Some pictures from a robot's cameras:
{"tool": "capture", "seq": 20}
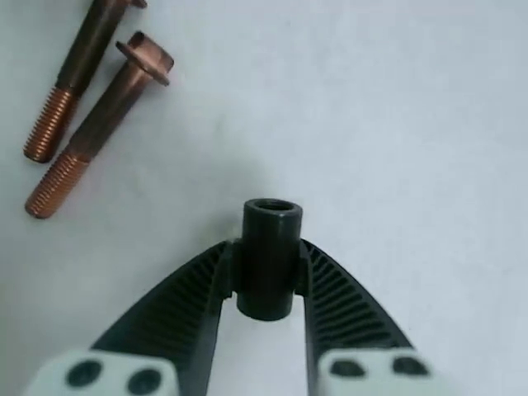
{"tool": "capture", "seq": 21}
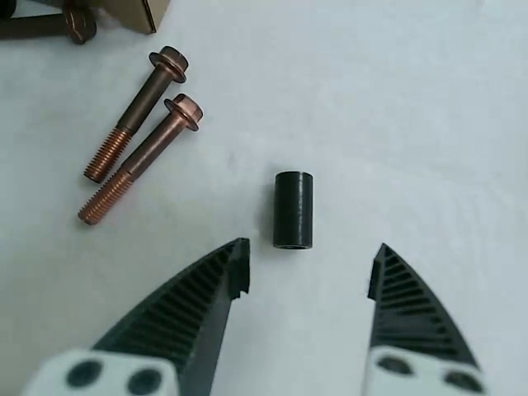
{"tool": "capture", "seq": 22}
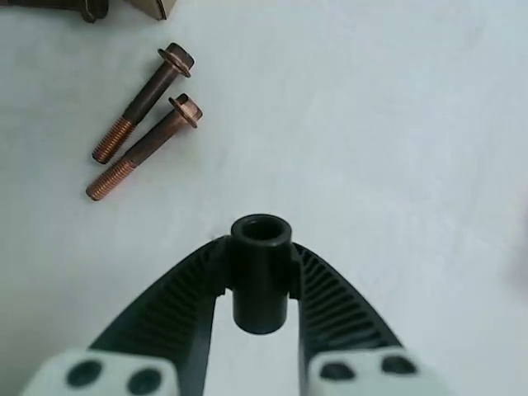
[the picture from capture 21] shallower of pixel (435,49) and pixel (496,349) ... pixel (496,349)
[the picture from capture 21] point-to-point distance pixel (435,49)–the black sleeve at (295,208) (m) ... 0.128
